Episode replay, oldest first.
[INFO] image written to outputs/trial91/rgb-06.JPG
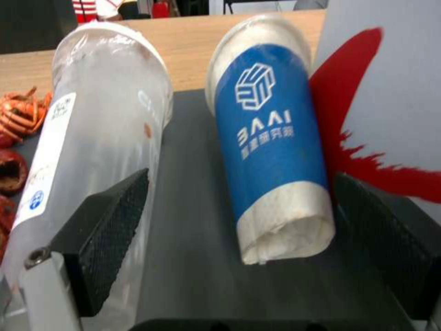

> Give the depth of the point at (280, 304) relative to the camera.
~13.4 cm
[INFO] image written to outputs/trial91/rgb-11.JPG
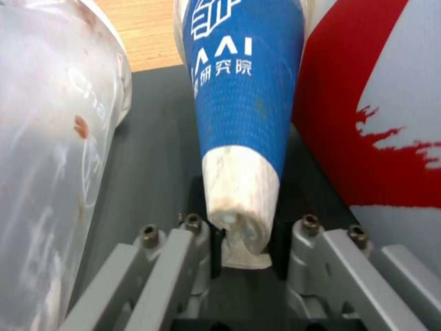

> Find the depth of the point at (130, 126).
~17.7 cm
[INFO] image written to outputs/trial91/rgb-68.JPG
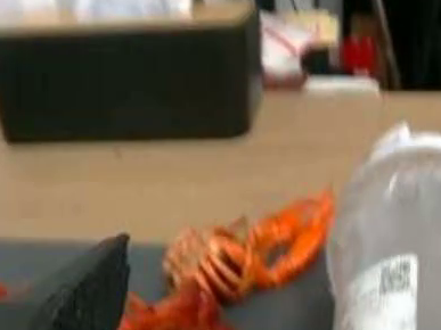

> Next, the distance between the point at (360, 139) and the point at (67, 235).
~23.7 cm
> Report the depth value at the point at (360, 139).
~46.2 cm
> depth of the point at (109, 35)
~47.9 cm
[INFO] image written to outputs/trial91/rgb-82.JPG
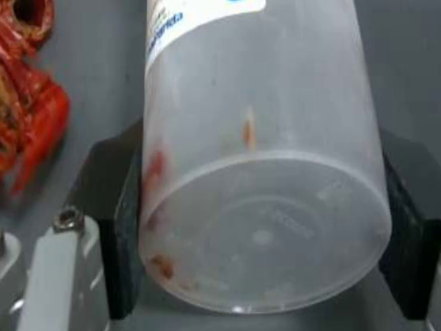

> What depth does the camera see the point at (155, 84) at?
~10.1 cm
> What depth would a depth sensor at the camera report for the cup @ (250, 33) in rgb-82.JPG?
~8.9 cm
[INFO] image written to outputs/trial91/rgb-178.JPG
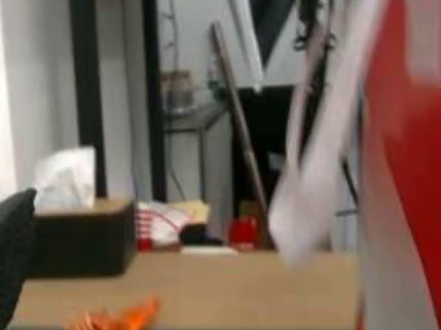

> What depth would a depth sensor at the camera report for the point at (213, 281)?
~71.0 cm
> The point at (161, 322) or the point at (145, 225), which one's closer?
the point at (161, 322)
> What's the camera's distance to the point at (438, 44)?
~20.1 cm
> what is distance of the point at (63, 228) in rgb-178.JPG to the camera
~72.9 cm
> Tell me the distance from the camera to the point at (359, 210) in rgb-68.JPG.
~21.9 cm
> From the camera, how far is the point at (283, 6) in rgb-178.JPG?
~130.4 cm
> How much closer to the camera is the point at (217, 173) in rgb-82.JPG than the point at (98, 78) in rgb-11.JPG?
4.5 cm
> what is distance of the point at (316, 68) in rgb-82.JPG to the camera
~8.8 cm
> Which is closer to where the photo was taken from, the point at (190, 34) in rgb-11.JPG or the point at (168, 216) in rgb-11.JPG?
the point at (190, 34) in rgb-11.JPG
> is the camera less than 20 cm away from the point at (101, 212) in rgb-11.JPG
yes
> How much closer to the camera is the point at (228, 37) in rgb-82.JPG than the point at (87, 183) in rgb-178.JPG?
67.4 cm
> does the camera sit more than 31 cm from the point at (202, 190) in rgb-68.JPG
yes
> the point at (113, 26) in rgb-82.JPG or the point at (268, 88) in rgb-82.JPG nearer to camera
the point at (268, 88) in rgb-82.JPG
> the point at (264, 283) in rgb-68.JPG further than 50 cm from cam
no
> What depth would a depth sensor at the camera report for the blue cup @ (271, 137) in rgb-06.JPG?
~12.8 cm
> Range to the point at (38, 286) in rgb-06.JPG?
~6.1 cm
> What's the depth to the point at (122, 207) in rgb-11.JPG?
~13.5 cm
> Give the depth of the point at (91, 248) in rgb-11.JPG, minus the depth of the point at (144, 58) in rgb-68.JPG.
-35.9 cm
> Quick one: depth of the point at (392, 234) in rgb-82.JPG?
~10.0 cm
